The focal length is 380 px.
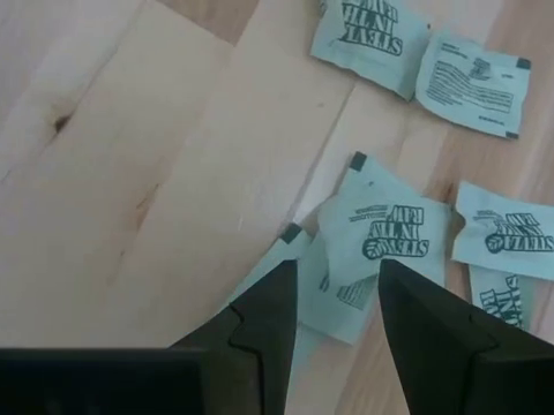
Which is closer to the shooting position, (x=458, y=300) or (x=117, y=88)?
(x=458, y=300)

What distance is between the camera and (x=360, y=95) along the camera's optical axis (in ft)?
0.451

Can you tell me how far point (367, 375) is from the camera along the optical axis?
0.135 meters

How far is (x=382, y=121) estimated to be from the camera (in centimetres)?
13.9

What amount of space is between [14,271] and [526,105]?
199 mm

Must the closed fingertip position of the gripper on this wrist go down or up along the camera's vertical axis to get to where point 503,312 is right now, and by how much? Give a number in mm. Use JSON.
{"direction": "down", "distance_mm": 24}

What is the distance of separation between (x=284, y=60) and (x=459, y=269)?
0.105m

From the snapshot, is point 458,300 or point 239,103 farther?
point 239,103

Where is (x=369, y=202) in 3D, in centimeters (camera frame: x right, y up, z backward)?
(3.4, 0.2, -13.4)

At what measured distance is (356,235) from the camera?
0.133 meters

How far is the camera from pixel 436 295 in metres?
0.078

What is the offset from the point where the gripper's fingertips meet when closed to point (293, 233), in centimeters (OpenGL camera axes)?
(-1.2, 1.0, -2.2)

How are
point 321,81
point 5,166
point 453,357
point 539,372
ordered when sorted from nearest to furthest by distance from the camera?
point 539,372 < point 453,357 < point 5,166 < point 321,81

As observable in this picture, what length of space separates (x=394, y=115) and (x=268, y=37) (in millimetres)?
54

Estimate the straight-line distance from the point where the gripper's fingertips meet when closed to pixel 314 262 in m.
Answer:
0.023

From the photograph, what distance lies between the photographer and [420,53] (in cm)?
14.1

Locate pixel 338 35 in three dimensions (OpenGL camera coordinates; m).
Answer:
(0.023, 0.062, -0.134)

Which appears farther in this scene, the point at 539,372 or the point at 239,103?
the point at 239,103

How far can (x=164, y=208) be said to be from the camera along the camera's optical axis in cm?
12.1

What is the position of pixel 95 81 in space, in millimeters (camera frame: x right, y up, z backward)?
(-55, 39, -118)

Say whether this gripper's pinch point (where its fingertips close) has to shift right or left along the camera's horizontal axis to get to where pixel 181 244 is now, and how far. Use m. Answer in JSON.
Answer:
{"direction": "left", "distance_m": 0.049}

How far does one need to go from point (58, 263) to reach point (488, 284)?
0.505ft

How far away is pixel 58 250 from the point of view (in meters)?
0.115

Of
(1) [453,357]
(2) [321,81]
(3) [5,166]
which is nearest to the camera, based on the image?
(1) [453,357]

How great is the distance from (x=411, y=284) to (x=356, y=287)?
48 millimetres

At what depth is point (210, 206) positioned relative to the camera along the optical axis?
125 mm

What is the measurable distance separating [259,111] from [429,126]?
0.068m
